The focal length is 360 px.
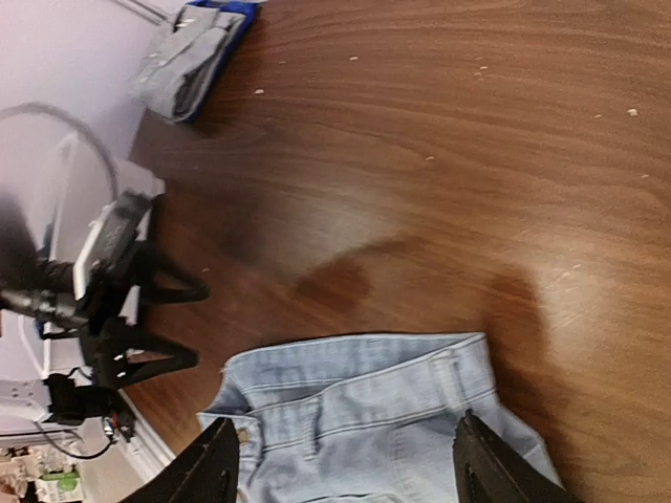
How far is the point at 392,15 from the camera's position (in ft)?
1.08

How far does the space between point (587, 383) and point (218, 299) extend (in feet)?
1.25

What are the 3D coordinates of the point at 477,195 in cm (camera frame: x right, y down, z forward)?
(10.8, -4.2, 26.5)

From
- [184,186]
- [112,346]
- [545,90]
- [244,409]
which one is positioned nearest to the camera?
[112,346]

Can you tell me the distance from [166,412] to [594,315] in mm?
534

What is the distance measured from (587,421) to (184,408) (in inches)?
18.20

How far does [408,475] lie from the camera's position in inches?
7.42

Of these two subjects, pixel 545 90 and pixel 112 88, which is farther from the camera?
pixel 112 88

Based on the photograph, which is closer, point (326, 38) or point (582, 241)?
point (582, 241)

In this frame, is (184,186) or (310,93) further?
(184,186)

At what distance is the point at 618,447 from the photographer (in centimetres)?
17.6

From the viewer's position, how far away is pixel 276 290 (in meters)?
0.36

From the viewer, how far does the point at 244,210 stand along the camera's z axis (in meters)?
0.40

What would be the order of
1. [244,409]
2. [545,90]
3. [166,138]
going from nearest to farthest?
[545,90] → [244,409] → [166,138]

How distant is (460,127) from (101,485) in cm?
99.0

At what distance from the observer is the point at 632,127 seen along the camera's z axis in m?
0.20

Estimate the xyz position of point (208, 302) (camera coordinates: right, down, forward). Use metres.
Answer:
(-0.162, 0.065, 0.413)

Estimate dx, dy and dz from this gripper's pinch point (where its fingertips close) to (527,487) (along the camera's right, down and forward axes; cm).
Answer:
(3.7, -0.6, -3.8)

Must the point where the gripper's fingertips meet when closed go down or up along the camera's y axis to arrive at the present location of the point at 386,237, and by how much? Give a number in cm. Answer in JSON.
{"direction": "up", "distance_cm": 6.5}

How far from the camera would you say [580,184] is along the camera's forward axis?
0.22m

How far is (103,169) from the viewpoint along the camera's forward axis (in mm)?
406

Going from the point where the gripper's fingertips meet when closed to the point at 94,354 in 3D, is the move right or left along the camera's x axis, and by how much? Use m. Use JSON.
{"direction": "left", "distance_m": 0.186}

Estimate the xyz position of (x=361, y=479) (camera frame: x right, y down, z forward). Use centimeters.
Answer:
(1.3, 15.1, 19.9)

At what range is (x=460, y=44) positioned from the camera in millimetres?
285

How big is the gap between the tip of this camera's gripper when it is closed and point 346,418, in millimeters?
176

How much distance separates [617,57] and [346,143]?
0.27 meters

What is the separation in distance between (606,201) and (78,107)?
850 mm
